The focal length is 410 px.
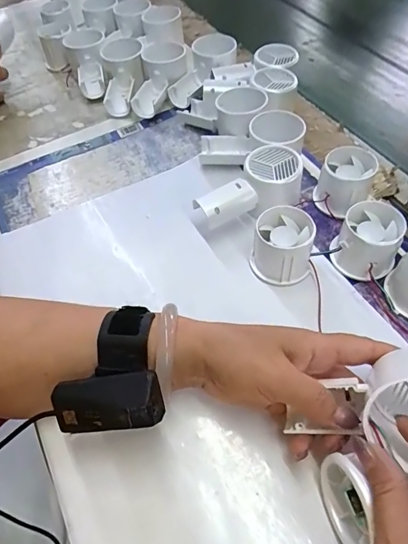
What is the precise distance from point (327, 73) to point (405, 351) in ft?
1.73

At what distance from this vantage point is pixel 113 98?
21.35 inches

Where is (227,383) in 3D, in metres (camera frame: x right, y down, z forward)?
(0.016, 0.073, 0.267)

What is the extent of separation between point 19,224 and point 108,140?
0.535 feet

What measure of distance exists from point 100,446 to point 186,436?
2.48 inches

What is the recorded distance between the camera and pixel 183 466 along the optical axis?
29.1 cm

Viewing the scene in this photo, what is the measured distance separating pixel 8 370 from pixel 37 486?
9.96 inches

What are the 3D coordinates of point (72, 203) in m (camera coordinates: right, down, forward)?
(-0.147, -0.077, 0.454)

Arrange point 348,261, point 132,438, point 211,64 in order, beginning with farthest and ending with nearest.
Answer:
1. point 211,64
2. point 348,261
3. point 132,438

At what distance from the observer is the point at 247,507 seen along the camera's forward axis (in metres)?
0.28

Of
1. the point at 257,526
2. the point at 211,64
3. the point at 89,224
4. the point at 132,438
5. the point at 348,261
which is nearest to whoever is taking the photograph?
the point at 257,526

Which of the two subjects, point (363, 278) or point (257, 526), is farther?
point (363, 278)

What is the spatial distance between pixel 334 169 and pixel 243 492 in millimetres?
304

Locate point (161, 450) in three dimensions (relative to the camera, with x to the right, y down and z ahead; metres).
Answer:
(-0.031, 0.131, 0.298)

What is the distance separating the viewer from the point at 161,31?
1.995 feet

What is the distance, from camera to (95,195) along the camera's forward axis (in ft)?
1.51

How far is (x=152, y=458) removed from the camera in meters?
0.29

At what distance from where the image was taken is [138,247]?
0.42 metres

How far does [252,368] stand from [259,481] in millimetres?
94

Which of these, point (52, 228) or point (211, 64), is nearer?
point (52, 228)

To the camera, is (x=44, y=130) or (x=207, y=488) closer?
(x=207, y=488)

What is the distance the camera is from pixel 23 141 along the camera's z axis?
0.52m

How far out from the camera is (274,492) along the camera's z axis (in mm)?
281
